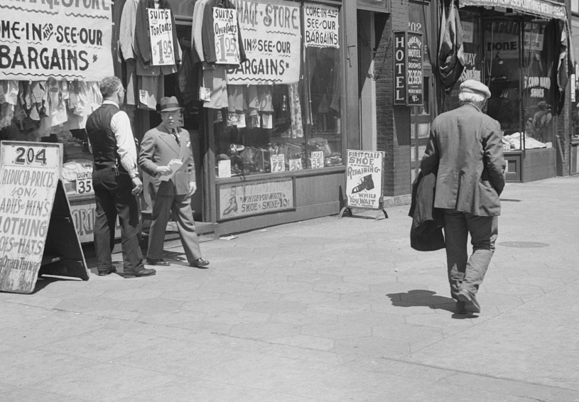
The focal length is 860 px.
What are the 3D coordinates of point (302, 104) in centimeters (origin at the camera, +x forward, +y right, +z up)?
(1286, 20, 144)

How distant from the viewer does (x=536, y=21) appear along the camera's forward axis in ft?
61.7

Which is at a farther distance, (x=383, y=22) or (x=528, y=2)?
(x=528, y=2)

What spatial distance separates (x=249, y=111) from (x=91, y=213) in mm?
3248

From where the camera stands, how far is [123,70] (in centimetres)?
995

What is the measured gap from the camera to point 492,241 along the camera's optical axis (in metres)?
6.86

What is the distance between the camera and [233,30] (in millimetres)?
10945

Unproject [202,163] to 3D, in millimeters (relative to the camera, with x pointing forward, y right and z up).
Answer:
(11194, -1127, 486)

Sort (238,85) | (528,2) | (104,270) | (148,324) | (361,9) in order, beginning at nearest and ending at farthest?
1. (148,324)
2. (104,270)
3. (238,85)
4. (361,9)
5. (528,2)

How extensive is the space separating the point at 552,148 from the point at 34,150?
14293 millimetres

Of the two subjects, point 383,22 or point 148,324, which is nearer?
point 148,324

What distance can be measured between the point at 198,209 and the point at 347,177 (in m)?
2.66

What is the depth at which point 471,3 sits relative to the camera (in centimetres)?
1606

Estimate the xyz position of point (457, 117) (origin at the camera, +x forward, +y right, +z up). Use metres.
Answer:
(6.76, 1.33, 0.66)

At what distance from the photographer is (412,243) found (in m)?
7.14

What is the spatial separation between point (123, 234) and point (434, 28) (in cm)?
910

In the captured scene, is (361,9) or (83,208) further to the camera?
(361,9)

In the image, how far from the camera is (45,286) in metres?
8.30

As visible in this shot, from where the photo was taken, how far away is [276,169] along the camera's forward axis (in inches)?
488

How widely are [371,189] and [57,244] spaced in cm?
551

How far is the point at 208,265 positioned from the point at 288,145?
3.86 meters

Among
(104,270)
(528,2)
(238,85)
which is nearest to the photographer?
(104,270)

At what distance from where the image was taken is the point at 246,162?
11907mm
